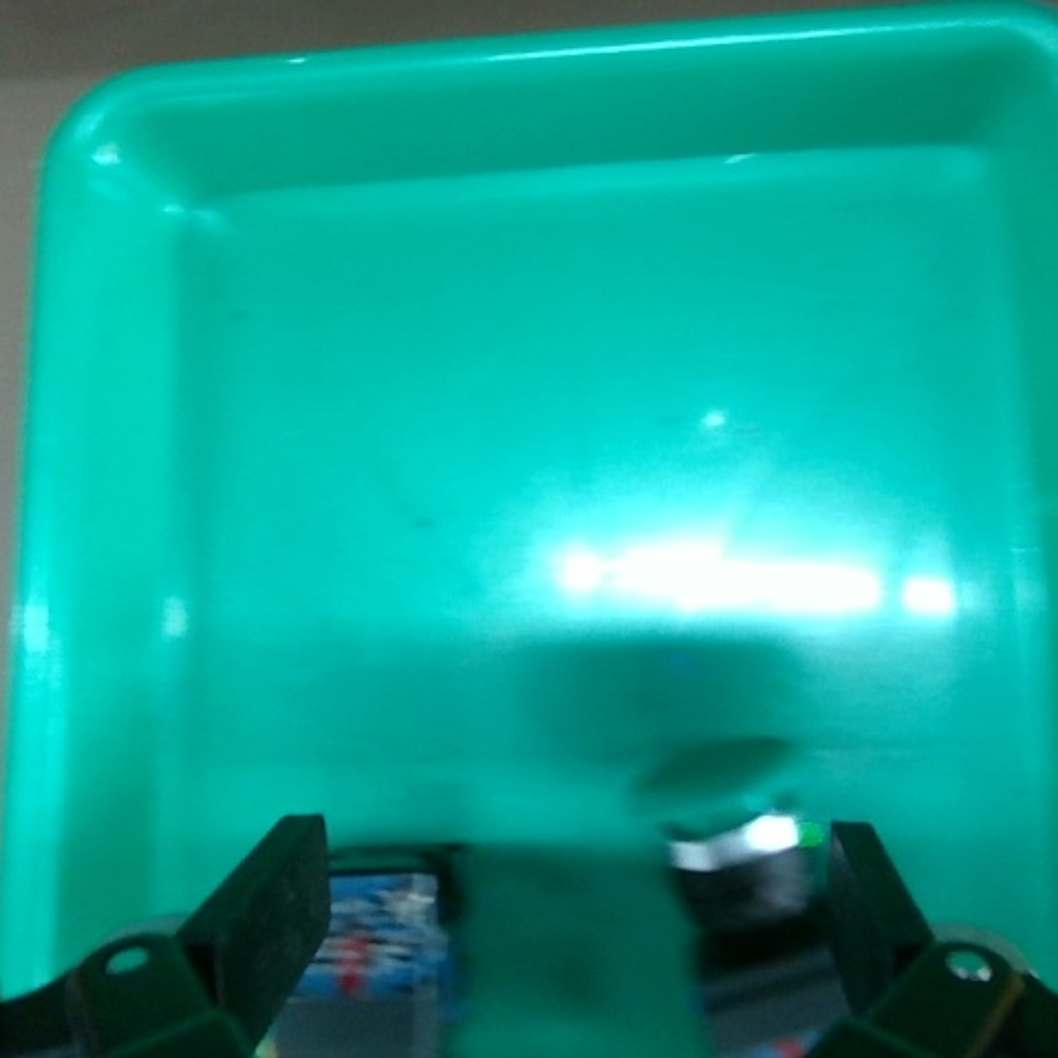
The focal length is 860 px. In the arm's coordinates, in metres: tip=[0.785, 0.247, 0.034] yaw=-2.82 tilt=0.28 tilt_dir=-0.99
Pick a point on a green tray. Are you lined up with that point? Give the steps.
Green tray: pixel (536, 417)
Spot straight below the gripper: (607, 811)
Error right in the picture ≈ -0.017 m
Error up in the picture ≈ 0.095 m
Picture right, in the arm's axes = (cos(yaw), sin(yaw)) = (cos(-2.82), sin(-2.82)) = (-0.949, -0.316)
Picture up, in the arm's axes = (-sin(yaw), cos(yaw)) = (0.316, -0.949)
Move = error right · picture right + error up · picture up = -0.017 · (-0.949, -0.316) + 0.095 · (0.316, -0.949) = (0.046, -0.085) m
Target = tip + move = (0.785, 0.247) + (0.046, -0.085) = (0.831, 0.162) m
Length of the move = √(0.046² + (-0.085)²) = 0.097 m
Lined up (within 0.02 m)? 0.097 ≥ 0.02, so no
